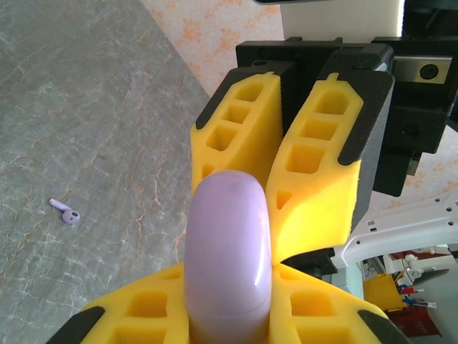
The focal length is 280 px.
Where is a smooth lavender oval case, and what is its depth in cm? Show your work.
Location: (227, 257)
Opposite edges: (184, 257), (270, 257)
Apparent size = 270 - 184 = 86 px
True size ≈ 1.9 cm
Distance = focal length · true size / apparent size = 280 · 1.9 / 86 = 6.2 cm
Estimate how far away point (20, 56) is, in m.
0.321
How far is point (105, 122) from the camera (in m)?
0.380
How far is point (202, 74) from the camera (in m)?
0.688
